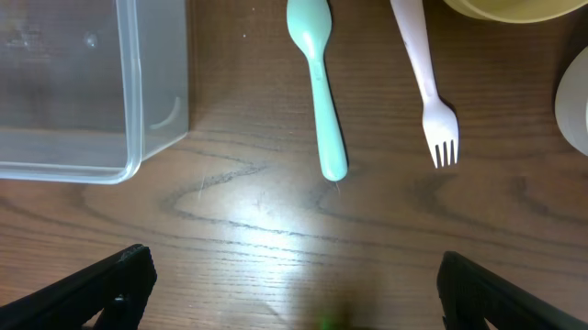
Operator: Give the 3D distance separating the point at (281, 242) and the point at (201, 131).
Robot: 127 mm
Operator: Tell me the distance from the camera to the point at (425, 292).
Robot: 282 mm
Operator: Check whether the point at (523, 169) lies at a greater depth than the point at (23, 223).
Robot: Nope
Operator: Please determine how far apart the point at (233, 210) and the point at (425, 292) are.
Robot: 199 mm
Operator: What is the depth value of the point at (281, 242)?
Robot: 284 mm
